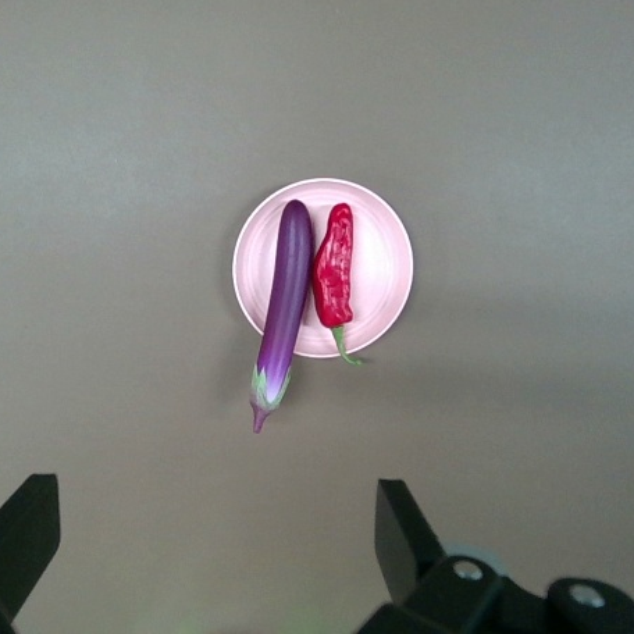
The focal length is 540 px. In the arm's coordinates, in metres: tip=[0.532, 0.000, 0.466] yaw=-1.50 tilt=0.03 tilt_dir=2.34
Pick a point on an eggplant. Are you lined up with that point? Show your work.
Eggplant: at (270, 380)
Going straight down, the gripper lands at: (253, 319)
Gap right in the image ≈ 0.018 m
Gap up in the image ≈ -0.058 m
Image right, in the arm's axes = (cos(yaw), sin(yaw)) = (cos(-1.50), sin(-1.50)) = (0.071, -0.997)
Image up, in the arm's axes = (-sin(yaw), cos(yaw)) = (0.997, 0.071)
Move = gap right × image right + gap up × image up = 0.018 × (0.071, -0.997) + (-0.058) × (0.997, 0.071) = (-0.057, -0.022) m
New position = tip + move = (0.532, 0.000) + (-0.057, -0.022) = (0.475, -0.022) m
Length of the move = √((-0.057)² + (-0.022)²) = 0.061 m
Lined up (within 0.02 m)? 0.061 ≥ 0.02, so no
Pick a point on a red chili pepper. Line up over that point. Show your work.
Red chili pepper: at (332, 264)
Going straight down, the gripper lands at: (253, 319)
Gap right in the image ≈ 0.085 m
Gap up in the image ≈ 0.059 m
Image right, in the arm's axes = (cos(yaw), sin(yaw)) = (cos(-1.50), sin(-1.50)) = (0.071, -0.997)
Image up, in the arm's axes = (-sin(yaw), cos(yaw)) = (0.997, 0.071)
Move = gap right × image right + gap up × image up = 0.085 × (0.071, -0.997) + 0.059 × (0.997, 0.071) = (0.065, -0.081) m
New position = tip + move = (0.532, 0.000) + (0.065, -0.081) = (0.597, -0.081) m
Length of the move = √(0.065² + (-0.081)²) = 0.104 m
Lined up before the move (within 0.02 m)? 0.104 ≥ 0.02, so no
